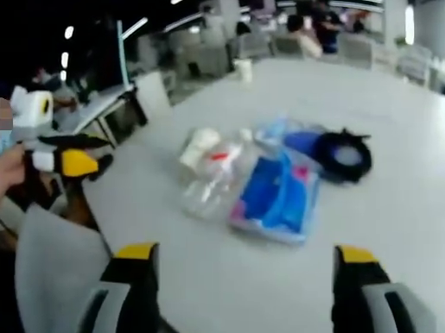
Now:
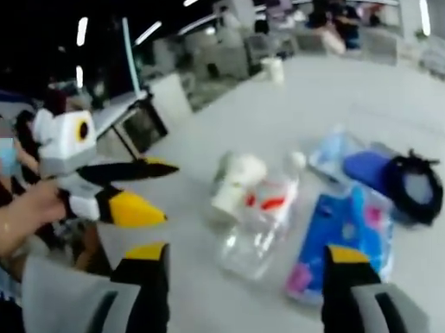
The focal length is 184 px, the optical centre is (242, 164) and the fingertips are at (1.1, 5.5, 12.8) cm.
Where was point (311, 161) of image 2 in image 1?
[257, 137]
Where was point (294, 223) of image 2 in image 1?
[237, 177]
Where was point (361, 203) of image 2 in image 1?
[289, 163]
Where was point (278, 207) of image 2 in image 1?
[222, 160]
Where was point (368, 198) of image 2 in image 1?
[296, 160]
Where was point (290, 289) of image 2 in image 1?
[231, 217]
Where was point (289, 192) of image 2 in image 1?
[231, 152]
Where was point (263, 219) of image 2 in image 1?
[212, 169]
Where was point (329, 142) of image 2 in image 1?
[274, 124]
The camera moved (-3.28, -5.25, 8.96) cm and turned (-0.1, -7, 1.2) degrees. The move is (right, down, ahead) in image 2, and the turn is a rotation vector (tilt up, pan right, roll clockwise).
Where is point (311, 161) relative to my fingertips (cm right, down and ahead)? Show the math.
In image 1: (257, 137)
Lens distortion: too large to triangulate
Depth ≈ 26.4 cm
Right of the camera ≈ 10.3 cm
Down from the camera ≈ -0.5 cm
From the fingertips = (right, down, depth) − fingertips = (10.3, -0.5, 26.4) − (1.1, 5.5, 12.8) = (9.2, -6.0, 13.6) cm
Would closing now pinch that exact spot? no
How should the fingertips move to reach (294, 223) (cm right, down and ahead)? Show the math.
In image 1: (237, 177)
Lens distortion: too large to triangulate
Depth ≈ 21.7 cm
Right of the camera ≈ 6.5 cm
Down from the camera ≈ 7.5 cm
From the fingertips = (right, down, depth) − fingertips = (6.5, 7.5, 21.7) − (1.1, 5.5, 12.8) = (5.4, 2.0, 8.9) cm
Would closing now pinch that exact spot? no
